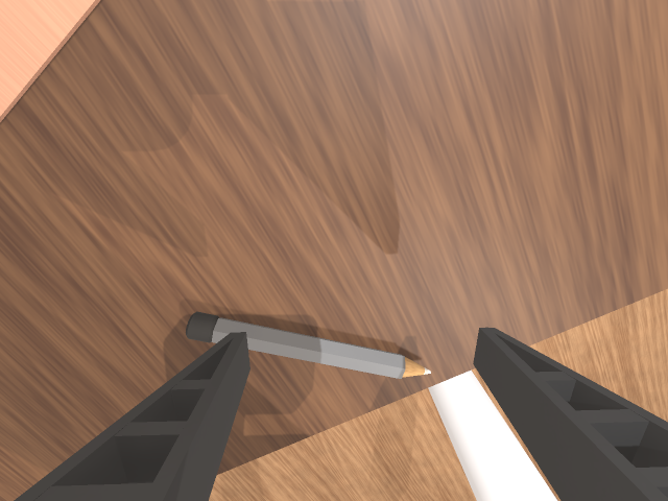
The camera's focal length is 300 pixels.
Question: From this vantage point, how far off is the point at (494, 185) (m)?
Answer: Roughly 0.106 metres.

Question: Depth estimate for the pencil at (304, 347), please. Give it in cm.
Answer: Roughly 11.5 centimetres.

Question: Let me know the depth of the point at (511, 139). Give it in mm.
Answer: Roughly 101 millimetres.

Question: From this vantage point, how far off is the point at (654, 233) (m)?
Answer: Roughly 0.114 metres.

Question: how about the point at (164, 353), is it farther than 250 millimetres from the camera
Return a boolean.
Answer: False

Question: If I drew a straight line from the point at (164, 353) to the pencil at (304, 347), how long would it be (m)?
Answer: Roughly 0.061 metres.

